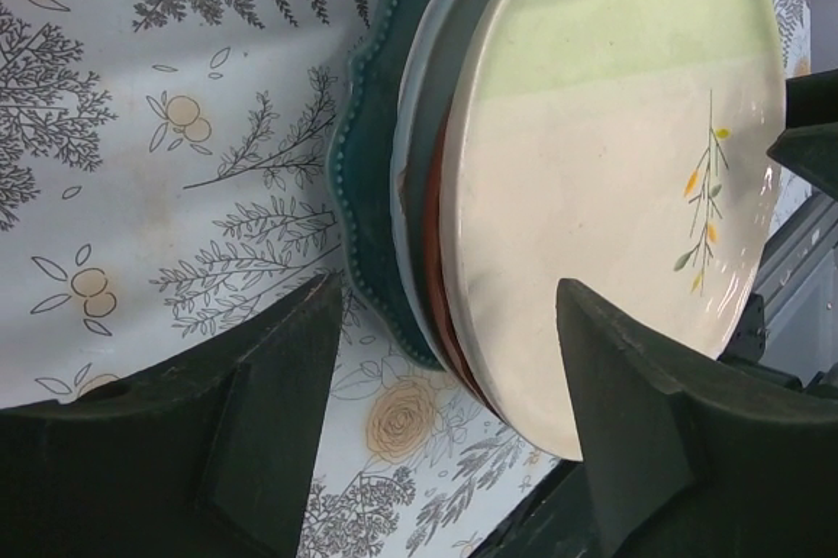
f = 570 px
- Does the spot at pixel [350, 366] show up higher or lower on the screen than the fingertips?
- lower
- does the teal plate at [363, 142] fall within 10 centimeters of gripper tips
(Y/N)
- Y
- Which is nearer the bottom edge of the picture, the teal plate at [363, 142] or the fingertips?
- the fingertips
